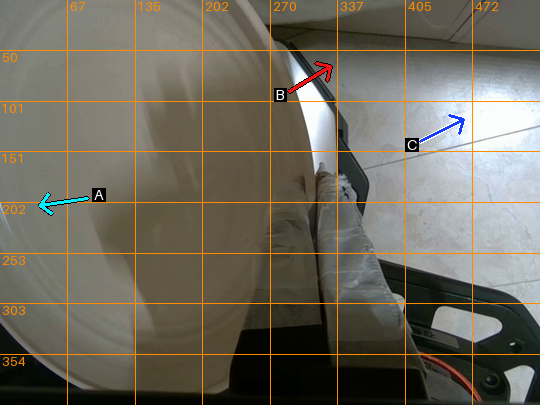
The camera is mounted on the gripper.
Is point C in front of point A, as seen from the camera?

no

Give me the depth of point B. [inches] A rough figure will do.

Relative to the camera, point B sits at a depth of 31 inches.

